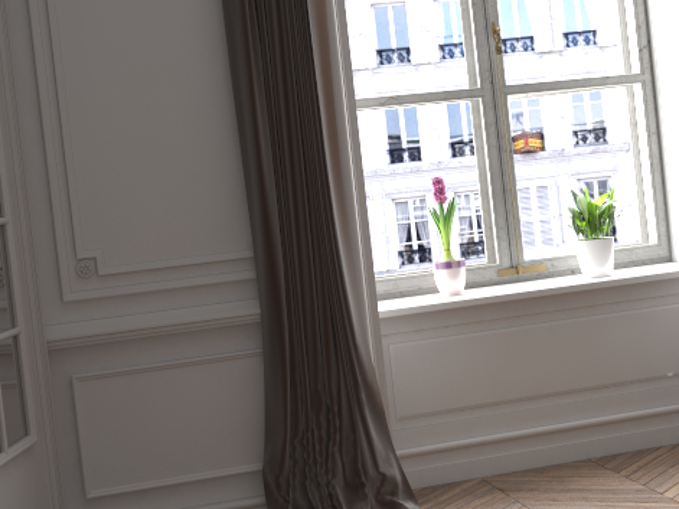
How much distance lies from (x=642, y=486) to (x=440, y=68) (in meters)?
4.18

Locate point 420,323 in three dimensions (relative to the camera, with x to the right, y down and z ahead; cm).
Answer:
(31, 26, 483)

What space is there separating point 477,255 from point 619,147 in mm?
1160

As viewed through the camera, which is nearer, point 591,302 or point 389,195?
point 591,302

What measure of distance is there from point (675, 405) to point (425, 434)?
103 centimetres

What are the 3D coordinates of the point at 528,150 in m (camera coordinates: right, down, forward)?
(1.22, -0.67, 8.18)

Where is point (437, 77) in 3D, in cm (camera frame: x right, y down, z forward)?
(63, -114, 811)

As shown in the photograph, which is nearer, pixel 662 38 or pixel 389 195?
pixel 662 38

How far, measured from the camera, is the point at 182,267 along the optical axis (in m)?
4.29

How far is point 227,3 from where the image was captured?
4.23 metres

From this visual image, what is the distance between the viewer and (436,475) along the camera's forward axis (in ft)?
15.9

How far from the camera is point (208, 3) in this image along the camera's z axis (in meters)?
4.28

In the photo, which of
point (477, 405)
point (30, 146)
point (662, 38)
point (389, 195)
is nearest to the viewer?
point (30, 146)

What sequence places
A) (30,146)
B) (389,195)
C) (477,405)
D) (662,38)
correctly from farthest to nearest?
(389,195) > (662,38) > (477,405) > (30,146)

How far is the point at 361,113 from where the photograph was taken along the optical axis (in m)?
8.04

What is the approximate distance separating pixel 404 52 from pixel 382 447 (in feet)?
13.9

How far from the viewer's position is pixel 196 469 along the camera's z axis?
4313mm

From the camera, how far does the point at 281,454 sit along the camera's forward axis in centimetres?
424

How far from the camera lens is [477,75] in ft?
17.4

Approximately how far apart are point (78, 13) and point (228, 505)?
170 cm

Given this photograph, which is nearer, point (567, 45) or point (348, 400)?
point (348, 400)

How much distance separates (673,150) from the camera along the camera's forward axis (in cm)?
524

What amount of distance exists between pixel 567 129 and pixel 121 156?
454 centimetres
